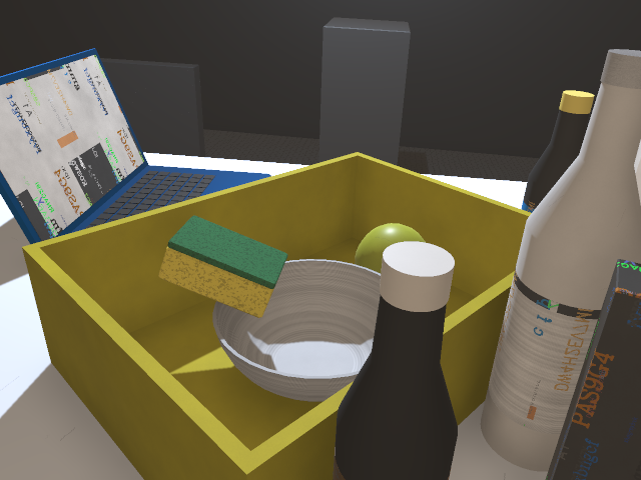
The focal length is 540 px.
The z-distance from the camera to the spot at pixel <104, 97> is 33 in.
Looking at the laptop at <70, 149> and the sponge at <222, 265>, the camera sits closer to the sponge.
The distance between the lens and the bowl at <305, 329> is 21 in.
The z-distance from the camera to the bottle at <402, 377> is 9 in.
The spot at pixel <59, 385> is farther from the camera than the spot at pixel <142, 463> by 4 in.
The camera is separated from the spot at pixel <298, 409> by 18 in.
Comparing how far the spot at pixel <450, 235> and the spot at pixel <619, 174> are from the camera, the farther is the spot at pixel <450, 235>.
